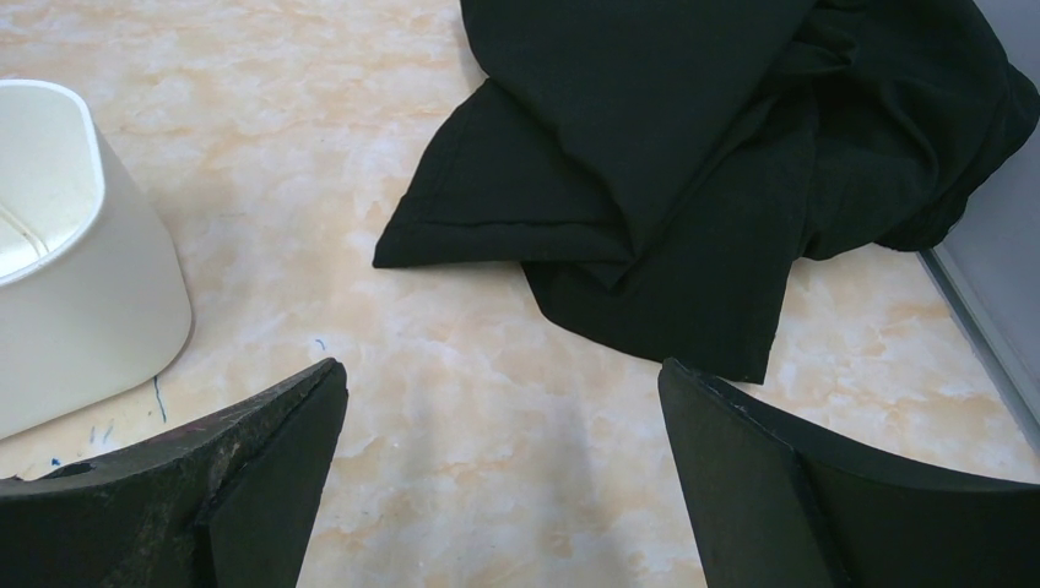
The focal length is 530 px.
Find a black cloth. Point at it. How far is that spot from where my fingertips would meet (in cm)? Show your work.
Where the fingertips would meet: at (506, 370), depth ≈ 14.9 cm
Black cloth: at (691, 141), depth ≈ 21.1 cm
Forward = object depth - fingertip depth = 21.1 - 14.9 = 6.2 cm
Right of the fingertips ≈ 7.2 cm
Down from the fingertips ≈ -8.3 cm
Straight-line distance = √(forward² + right² + down²) = √(6.2² + 7.2² + (-8.3)²) = 12.6 cm
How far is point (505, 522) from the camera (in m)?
0.198
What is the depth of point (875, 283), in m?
0.274
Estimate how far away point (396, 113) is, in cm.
32.3
